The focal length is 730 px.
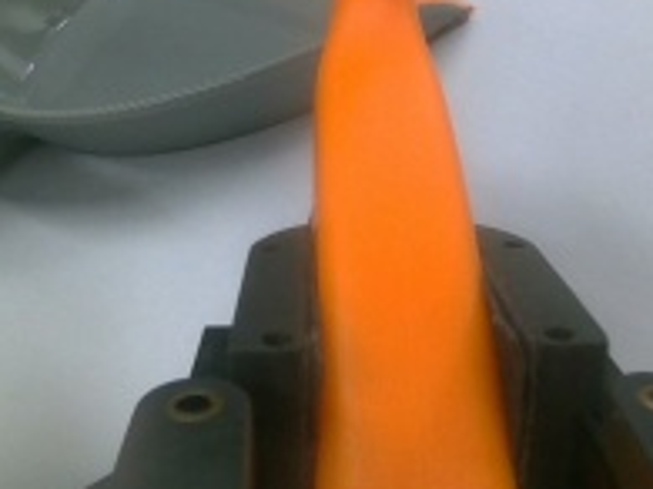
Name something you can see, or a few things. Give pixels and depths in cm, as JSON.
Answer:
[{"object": "brush handle", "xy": [390, 145], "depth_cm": 9.2}, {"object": "dustpan", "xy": [118, 28], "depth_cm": 29.9}]

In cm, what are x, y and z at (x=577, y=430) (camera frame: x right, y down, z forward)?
(2.6, 1.9, 7.6)

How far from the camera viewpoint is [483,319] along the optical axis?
0.086 metres

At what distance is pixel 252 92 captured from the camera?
21.3 cm

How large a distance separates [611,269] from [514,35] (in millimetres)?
105

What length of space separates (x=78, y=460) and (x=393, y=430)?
113 mm

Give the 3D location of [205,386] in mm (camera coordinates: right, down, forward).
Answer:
(-12, 14, 73)

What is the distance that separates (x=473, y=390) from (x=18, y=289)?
16.5 centimetres

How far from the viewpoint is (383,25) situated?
0.103m

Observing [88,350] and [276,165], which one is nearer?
[88,350]

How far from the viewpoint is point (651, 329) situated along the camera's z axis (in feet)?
0.513

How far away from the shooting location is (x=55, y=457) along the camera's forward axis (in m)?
0.166

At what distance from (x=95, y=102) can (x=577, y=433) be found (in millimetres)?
229

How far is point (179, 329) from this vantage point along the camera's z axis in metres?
0.184

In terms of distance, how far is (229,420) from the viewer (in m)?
0.068

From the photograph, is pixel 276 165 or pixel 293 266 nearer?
pixel 293 266

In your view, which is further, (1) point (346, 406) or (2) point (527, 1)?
(2) point (527, 1)

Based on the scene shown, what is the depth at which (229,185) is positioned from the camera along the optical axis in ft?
0.720
